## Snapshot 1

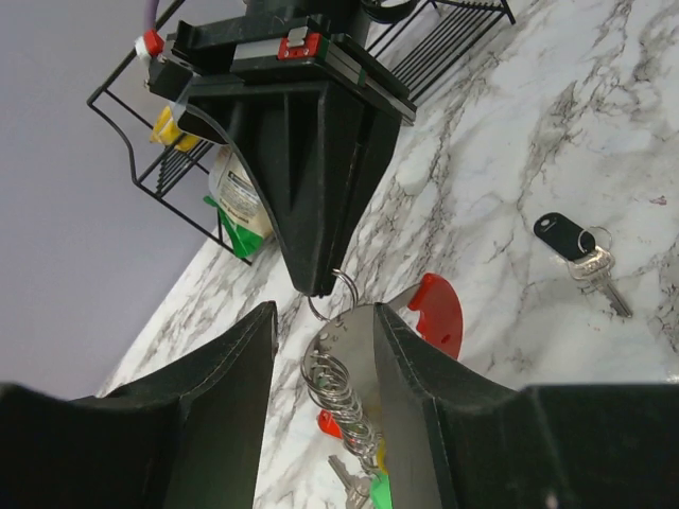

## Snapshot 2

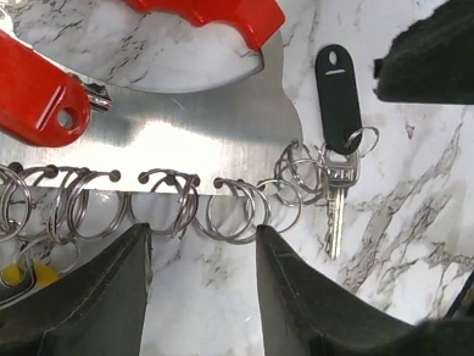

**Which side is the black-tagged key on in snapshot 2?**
right

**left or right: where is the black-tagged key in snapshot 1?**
right

